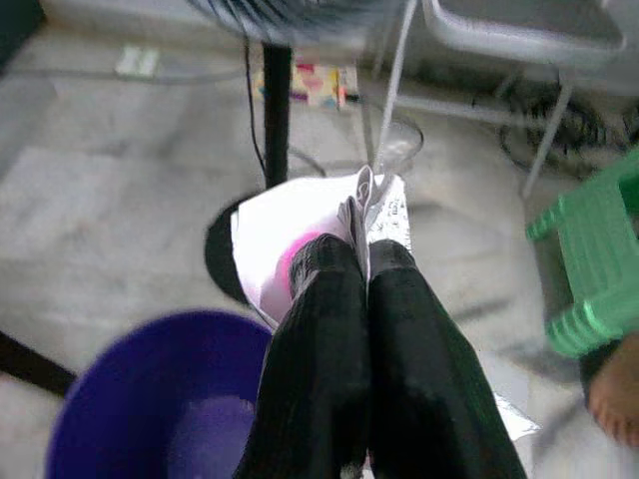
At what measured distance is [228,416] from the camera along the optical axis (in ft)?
2.244

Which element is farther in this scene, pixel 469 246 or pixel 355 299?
pixel 469 246

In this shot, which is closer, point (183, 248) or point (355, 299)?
point (355, 299)

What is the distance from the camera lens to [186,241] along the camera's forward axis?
2.759 feet

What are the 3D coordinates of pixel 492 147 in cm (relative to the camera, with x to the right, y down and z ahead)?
(46.9, -24.4, 108.6)

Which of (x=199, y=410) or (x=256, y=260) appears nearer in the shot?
(x=256, y=260)

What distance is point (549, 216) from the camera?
900 mm

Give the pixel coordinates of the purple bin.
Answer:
(151,400)

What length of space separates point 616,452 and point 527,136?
0.772 meters

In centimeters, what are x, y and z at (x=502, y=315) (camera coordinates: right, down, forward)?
(38.9, 16.5, 85.2)

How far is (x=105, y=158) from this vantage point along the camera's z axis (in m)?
0.916

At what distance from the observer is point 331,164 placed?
0.989 metres

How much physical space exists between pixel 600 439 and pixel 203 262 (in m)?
0.833

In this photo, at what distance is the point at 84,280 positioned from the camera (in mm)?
788

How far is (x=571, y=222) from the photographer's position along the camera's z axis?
2.761 ft

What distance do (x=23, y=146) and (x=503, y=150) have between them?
117.4 centimetres

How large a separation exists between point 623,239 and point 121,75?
3.879ft

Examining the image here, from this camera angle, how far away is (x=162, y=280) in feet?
2.626
